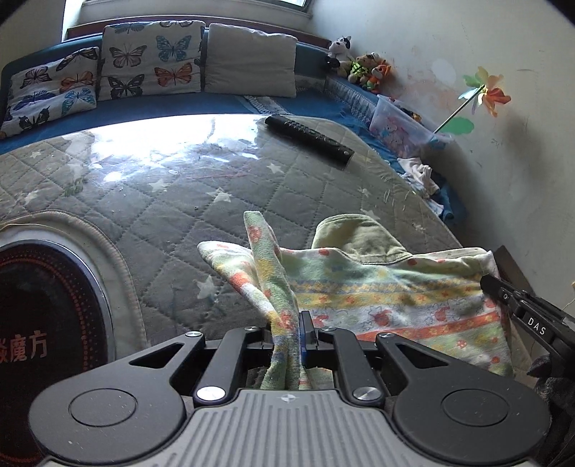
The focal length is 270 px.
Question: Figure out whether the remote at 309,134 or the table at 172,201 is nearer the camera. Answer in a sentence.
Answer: In the comparison between the table at 172,201 and the remote at 309,134, the closer to the camera is the table.

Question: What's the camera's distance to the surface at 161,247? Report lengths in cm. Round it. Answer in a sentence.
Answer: From the viewpoint of this photo, the surface at 161,247 is 22 centimetres away.

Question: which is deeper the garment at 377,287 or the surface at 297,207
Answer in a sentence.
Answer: Of the garment at 377,287 and the surface at 297,207, the one with the larger depth is the surface at 297,207.

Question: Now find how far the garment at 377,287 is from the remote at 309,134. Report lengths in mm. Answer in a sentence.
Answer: The estimated distance from the garment at 377,287 to the remote at 309,134 is 297 millimetres.

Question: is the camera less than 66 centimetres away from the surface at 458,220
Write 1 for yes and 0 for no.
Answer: 0

